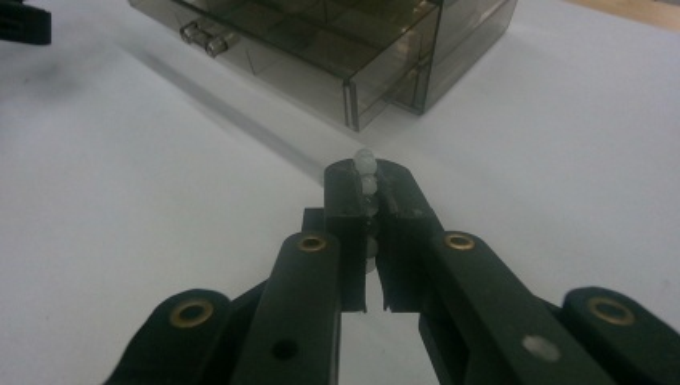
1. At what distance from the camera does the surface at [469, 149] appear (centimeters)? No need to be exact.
21 cm
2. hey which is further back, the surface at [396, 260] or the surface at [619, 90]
The surface at [619, 90]
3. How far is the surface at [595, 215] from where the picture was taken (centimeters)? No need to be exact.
18 cm
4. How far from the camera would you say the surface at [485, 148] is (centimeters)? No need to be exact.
21 cm
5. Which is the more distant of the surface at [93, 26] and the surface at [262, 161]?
The surface at [93, 26]
